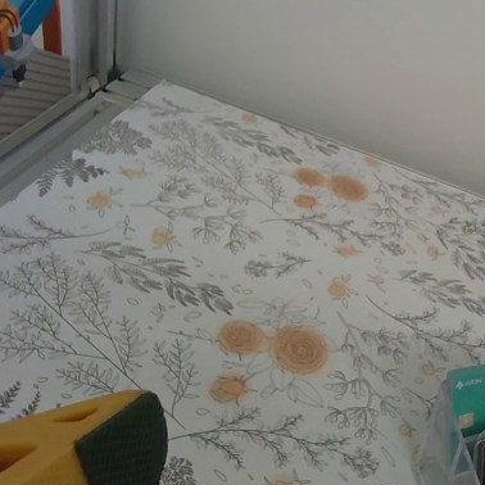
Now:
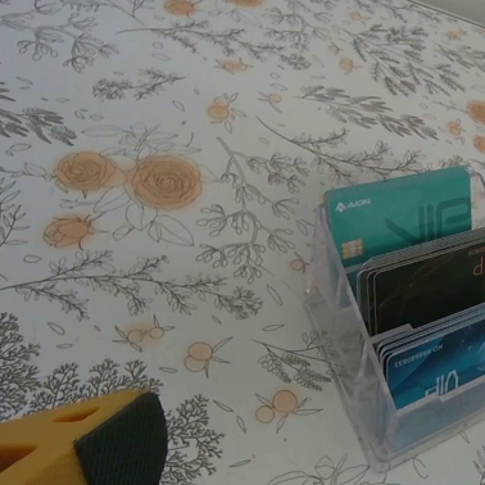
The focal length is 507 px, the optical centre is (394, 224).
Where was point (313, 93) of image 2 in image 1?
[408, 275]
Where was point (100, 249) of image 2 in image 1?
[252, 406]
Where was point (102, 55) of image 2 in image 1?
[250, 240]
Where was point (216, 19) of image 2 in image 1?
[332, 212]
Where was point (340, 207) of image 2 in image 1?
[460, 385]
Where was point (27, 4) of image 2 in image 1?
[199, 199]
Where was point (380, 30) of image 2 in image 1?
[457, 222]
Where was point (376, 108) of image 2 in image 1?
[459, 290]
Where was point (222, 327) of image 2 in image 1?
[348, 484]
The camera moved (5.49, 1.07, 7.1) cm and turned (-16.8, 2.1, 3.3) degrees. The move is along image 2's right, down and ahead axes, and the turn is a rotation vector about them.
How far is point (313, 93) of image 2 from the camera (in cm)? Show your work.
Same point in image 1: (408, 275)
Lens distortion: small
Corrected for the turn = (408, 275) rotated by (16.8, -2.1, -3.3) degrees = (388, 125)
Disparity in x = 388 − 313 = 75 px
Pixels from centre = 388 − 394 = -6 px
Depth = (focal length × move right − pixels from centre × move ahead) / disparity = (507 × 5.49 − (-6) × 7.1) / 75 = (2783.43 − (-42.6)) / 75 = 2826.03 / 75 = 37.7 cm
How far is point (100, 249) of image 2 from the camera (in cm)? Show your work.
Same point in image 1: (252, 406)
Lens distortion: small
Corrected for the turn = (252, 406) rotated by (16.8, -2.1, -3.3) degrees = (247, 259)
Disparity in x = 247 − 100 = 147 px
Pixels from centre = 247 − 394 = -147 px
Depth = (focal length × move right − pixels from centre × move ahead) / disparity = (507 × 5.49 − (-147) × 7.1) / 147 = (2783.43 − (-1043.7)) / 147 = 3827.13 / 147 = 26.0 cm
